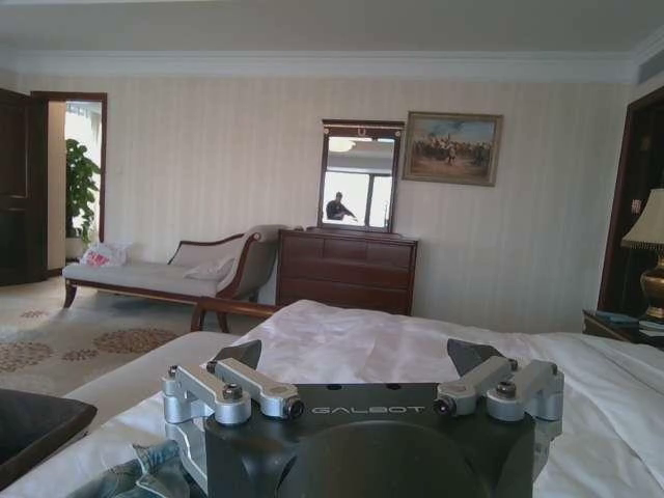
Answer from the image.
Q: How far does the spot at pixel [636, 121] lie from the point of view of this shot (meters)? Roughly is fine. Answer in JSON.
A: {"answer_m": 3.2}
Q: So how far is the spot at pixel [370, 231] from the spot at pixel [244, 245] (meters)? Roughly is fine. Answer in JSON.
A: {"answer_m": 1.2}
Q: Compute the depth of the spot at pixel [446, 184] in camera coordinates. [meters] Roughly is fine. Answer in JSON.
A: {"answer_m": 3.6}
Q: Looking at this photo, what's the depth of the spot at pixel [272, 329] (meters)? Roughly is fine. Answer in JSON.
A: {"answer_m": 1.5}
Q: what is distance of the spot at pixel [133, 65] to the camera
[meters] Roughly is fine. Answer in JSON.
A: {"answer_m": 4.1}
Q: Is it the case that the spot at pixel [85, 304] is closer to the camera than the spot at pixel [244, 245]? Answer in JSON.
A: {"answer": false}
